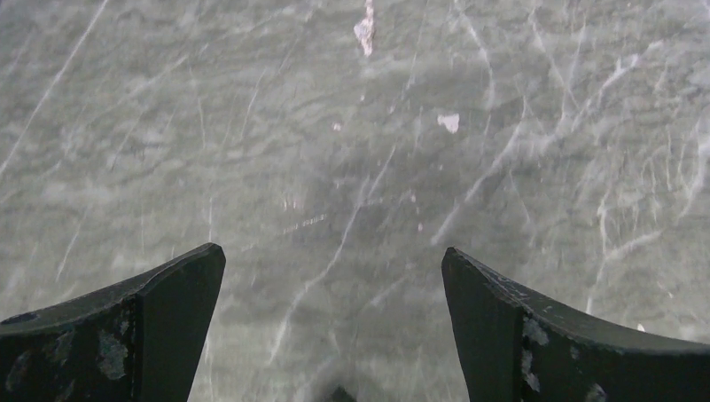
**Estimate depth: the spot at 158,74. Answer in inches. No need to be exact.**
10in

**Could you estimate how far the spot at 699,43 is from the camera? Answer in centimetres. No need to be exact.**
21cm

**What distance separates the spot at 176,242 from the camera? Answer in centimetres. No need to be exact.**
22cm

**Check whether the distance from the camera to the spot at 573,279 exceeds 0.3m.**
no

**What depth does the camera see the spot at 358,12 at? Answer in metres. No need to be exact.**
0.24m

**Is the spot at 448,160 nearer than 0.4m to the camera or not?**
yes

